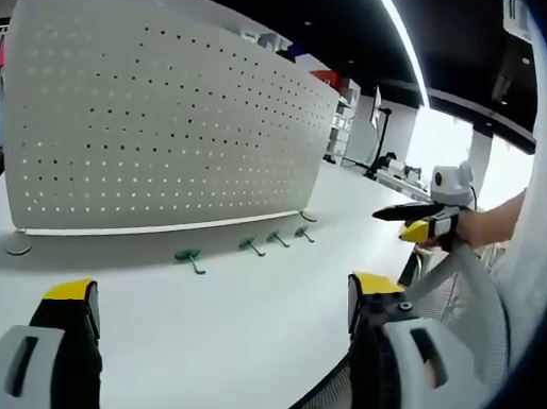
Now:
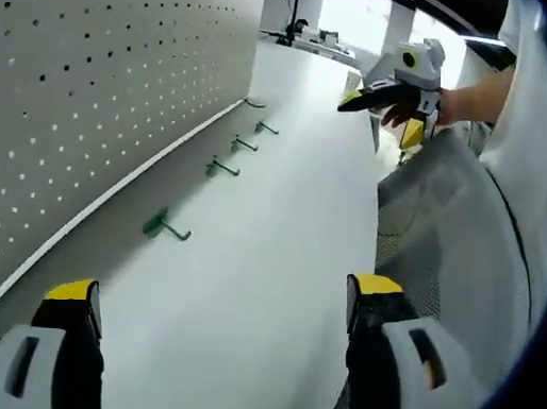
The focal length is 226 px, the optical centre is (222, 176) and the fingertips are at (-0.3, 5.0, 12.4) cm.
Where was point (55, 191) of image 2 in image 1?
[117, 203]
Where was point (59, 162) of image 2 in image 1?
[129, 186]
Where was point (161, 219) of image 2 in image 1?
[190, 256]
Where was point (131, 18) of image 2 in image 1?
[203, 115]
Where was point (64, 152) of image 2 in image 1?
[135, 183]
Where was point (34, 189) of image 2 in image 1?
[105, 192]
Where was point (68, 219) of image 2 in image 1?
[120, 226]
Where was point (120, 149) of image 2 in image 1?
[174, 204]
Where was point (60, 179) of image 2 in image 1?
[124, 197]
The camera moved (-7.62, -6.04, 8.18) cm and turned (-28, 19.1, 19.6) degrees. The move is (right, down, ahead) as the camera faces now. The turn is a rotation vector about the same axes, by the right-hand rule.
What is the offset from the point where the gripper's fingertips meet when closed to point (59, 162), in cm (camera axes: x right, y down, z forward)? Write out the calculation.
Same point in image 1: (129, 186)
Lens distortion: too large to triangulate
Depth ≈ 18.9 cm
Right of the camera ≈ -17.0 cm
Down from the camera ≈ -1.5 cm
Offset = (right, down, depth) − fingertips = (-17.0, -1.5, 18.9) − (-0.3, 5.0, 12.4) = (-16.7, -6.5, 6.5) cm
Between the fingers? no
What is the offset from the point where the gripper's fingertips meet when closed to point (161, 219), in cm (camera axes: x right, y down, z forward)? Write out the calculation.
Same point in image 1: (190, 256)
Lens distortion: too large to triangulate
Depth ≈ 25.8 cm
Right of the camera ≈ -7.2 cm
Down from the camera ≈ 5.1 cm
Offset = (right, down, depth) − fingertips = (-7.2, 5.1, 25.8) − (-0.3, 5.0, 12.4) = (-6.9, 0.1, 13.4) cm
Between the fingers? no
